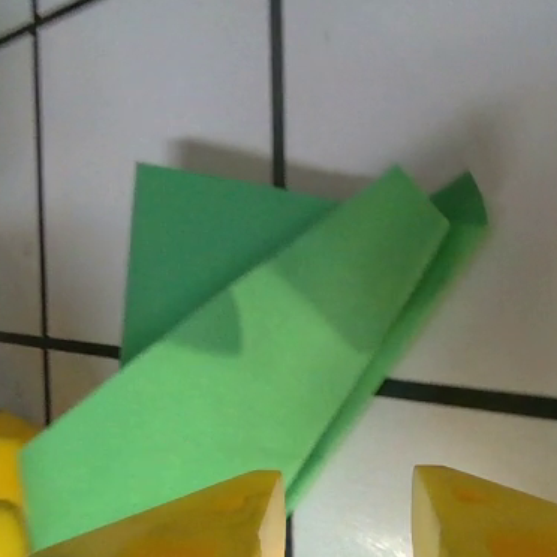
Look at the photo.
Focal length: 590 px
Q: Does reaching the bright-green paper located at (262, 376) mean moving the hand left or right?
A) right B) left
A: B
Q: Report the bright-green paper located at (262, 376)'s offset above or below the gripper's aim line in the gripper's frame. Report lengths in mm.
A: up by 4 mm
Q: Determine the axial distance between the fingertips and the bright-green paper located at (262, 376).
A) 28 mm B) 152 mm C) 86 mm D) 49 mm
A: A
